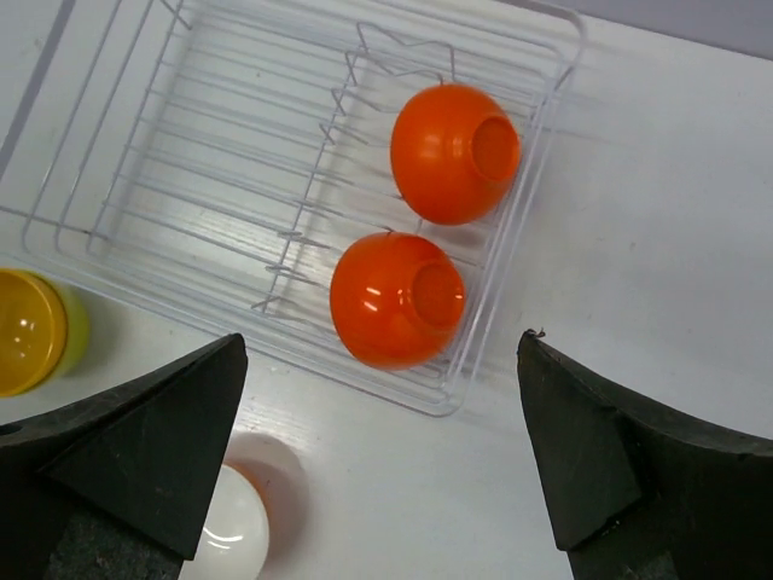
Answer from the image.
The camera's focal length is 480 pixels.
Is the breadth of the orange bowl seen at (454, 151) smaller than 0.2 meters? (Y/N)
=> Y.
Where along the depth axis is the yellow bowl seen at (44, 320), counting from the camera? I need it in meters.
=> 0.433 meters.
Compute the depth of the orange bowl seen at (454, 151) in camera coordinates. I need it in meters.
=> 0.339 meters.
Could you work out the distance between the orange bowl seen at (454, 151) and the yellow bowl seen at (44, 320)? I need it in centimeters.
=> 40.0 centimeters.
